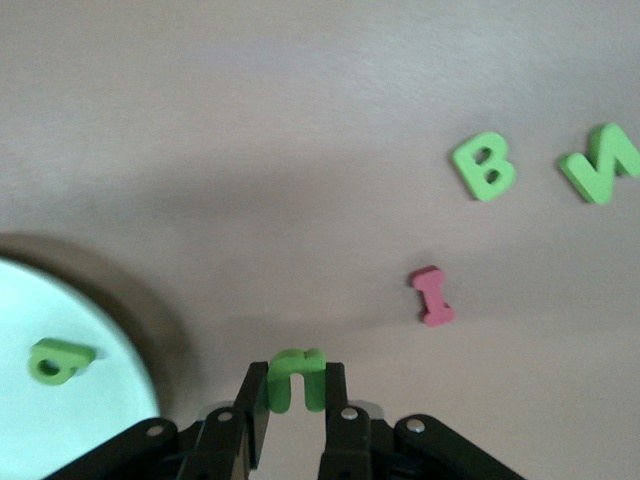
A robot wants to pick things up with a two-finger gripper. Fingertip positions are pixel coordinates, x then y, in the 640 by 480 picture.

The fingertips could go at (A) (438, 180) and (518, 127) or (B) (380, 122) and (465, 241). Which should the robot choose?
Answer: A

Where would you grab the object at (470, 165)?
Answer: [[439, 222], [525, 100]]

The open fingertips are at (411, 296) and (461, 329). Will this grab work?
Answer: No

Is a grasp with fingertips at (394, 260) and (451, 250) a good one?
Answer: No

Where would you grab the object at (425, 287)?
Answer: [[429, 349], [431, 236]]

